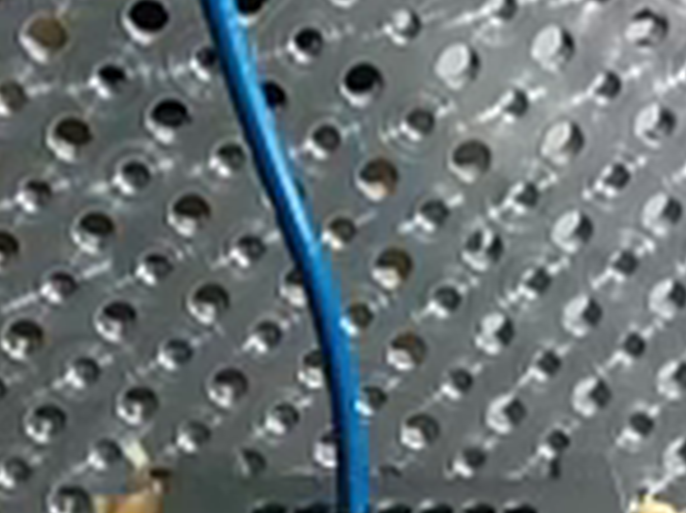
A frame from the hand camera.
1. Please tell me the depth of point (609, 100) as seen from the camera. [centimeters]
about 29.7 cm
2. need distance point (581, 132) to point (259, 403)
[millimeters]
about 91 mm
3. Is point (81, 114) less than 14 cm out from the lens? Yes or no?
no
